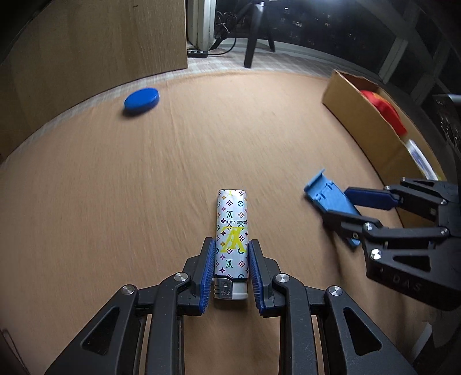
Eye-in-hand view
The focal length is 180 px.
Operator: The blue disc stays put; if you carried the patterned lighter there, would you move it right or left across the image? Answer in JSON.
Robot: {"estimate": "left"}
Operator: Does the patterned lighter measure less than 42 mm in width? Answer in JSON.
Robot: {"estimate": true}
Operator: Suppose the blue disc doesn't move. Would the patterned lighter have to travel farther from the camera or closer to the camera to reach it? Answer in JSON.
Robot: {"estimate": "farther"}
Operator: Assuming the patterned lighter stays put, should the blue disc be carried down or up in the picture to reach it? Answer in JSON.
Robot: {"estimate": "down"}
